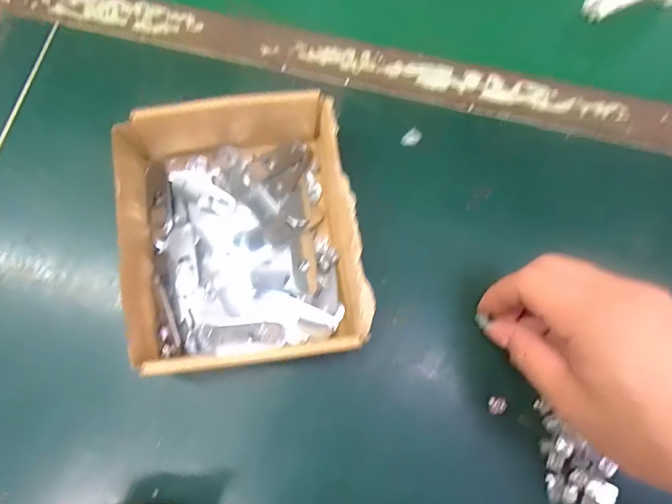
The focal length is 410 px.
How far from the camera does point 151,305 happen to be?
0.26 metres

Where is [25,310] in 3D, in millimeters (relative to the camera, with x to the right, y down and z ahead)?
(-220, 41, 269)

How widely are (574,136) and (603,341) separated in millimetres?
198

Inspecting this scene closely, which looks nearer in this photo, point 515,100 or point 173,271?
point 173,271

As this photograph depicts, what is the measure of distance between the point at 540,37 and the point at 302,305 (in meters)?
1.10

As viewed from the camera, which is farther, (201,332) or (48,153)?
(48,153)

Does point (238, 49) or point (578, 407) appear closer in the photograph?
point (578, 407)

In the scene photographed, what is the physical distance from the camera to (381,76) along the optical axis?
1.123 ft

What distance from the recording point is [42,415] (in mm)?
259

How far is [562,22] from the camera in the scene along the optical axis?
1.02 meters

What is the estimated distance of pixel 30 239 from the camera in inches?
11.21

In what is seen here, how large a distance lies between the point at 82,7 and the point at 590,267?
43.1cm

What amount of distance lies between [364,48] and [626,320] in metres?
0.27

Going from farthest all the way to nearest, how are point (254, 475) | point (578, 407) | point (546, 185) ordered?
1. point (546, 185)
2. point (254, 475)
3. point (578, 407)

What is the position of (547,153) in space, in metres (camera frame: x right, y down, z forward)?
(0.159, -0.075, 0.329)

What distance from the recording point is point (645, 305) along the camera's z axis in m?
0.21

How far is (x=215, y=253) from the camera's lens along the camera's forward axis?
0.905 feet

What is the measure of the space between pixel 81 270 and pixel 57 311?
0.03 metres

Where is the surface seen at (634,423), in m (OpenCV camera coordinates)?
(0.132, 0.077, 0.196)

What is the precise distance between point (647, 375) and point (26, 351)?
35.9cm

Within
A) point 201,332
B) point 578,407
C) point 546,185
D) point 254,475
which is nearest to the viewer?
point 578,407

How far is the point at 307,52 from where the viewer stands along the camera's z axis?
0.34 metres

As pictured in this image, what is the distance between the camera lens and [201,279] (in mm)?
270
